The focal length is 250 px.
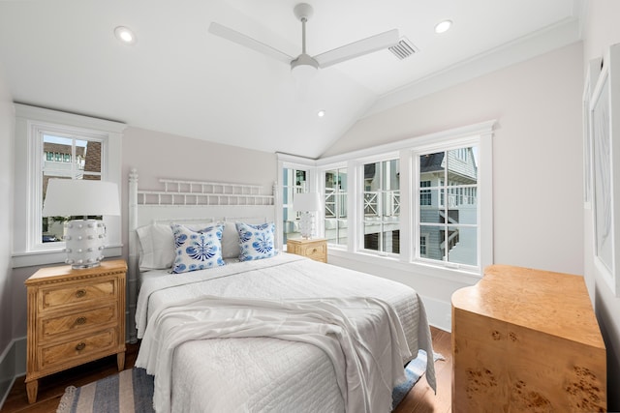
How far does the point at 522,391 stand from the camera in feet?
3.33

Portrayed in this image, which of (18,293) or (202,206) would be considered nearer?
(18,293)

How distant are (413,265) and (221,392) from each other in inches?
103

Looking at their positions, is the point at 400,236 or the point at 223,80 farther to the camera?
the point at 400,236

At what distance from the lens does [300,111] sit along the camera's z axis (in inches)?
130

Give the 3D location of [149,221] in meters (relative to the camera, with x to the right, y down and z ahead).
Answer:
(-1.74, 0.17, 2.74)

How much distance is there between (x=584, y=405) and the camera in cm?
88

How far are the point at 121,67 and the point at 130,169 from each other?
995mm

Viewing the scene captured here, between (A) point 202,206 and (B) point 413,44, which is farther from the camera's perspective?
(A) point 202,206

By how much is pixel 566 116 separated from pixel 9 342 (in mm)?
4877

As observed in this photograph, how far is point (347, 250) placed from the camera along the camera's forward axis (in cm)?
385

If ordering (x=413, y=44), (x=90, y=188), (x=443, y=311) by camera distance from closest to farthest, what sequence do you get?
(x=90, y=188) → (x=413, y=44) → (x=443, y=311)

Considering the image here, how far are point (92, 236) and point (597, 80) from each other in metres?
3.32

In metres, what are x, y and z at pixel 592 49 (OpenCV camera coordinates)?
(1.71, -0.95, 1.53)

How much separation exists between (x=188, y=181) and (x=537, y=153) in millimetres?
3555

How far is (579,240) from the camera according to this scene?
2.02 meters

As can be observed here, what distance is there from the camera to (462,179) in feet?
9.12

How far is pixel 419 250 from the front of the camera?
3.12 metres

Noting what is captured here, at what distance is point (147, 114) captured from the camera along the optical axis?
103 inches

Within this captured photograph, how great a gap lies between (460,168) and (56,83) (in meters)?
3.90

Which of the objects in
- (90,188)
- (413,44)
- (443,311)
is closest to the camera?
(90,188)

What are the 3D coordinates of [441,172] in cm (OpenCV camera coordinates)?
(153, -40, 294)

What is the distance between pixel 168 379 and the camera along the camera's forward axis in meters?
1.18
